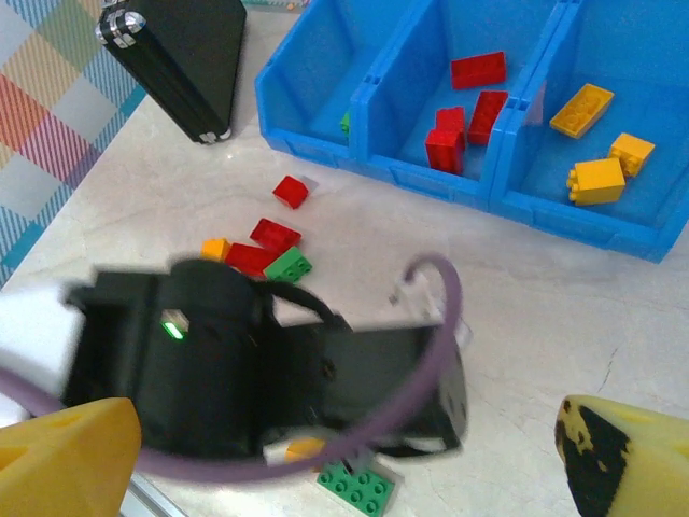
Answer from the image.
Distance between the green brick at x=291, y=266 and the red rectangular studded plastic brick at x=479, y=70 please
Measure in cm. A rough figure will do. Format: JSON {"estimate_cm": 33}
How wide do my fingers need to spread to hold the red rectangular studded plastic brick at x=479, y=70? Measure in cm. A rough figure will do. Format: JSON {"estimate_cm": 4}
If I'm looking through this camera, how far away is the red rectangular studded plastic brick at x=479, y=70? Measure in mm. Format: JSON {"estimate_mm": 520}
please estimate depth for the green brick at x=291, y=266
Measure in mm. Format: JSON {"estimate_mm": 483}
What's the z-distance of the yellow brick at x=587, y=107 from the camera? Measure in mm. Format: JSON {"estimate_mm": 455}
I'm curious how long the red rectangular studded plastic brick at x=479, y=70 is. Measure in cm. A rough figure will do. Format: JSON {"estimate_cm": 6}
